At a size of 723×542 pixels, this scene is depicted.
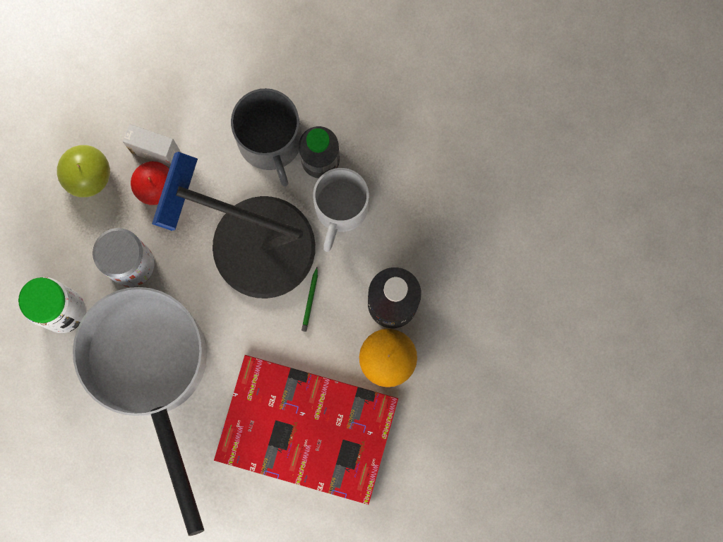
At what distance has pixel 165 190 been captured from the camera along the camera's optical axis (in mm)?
1802

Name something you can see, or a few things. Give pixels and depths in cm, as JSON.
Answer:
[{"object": "bottle", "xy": [318, 151], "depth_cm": 199.8}, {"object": "pot", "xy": [145, 368], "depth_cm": 209.1}]

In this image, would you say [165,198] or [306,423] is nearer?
[165,198]

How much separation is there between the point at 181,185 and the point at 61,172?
0.333m

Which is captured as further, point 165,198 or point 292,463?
point 292,463

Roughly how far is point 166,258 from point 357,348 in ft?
0.966

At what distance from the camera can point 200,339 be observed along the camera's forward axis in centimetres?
200.4

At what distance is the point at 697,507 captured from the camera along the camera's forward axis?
2073 mm

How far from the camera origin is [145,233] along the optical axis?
2117 millimetres

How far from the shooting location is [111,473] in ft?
6.815

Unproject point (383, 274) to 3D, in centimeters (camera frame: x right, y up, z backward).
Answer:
(2.8, -0.4, -196.8)

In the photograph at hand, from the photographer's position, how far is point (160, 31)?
2.152 meters

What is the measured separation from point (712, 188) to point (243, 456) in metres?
0.750

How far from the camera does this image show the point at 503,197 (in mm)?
2124

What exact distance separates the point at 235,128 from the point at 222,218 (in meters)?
0.129

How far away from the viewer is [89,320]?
2035 millimetres

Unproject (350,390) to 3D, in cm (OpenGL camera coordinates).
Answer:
(-1.5, -16.3, -207.1)
